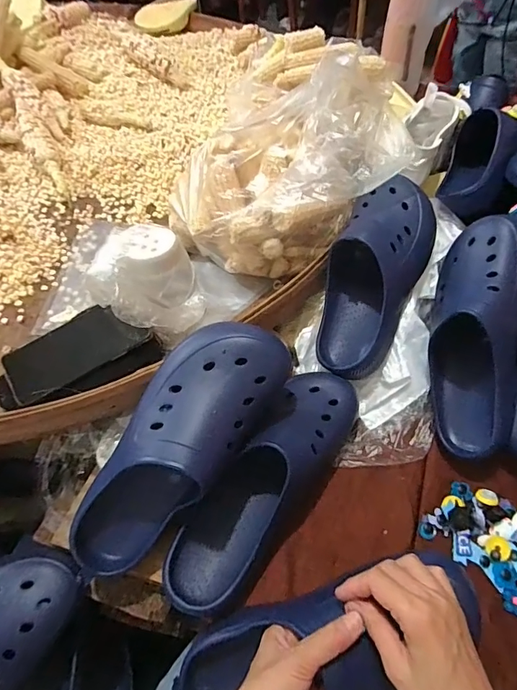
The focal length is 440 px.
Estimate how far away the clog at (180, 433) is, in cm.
43.9
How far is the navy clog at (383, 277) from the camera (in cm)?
56.2
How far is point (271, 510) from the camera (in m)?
0.426
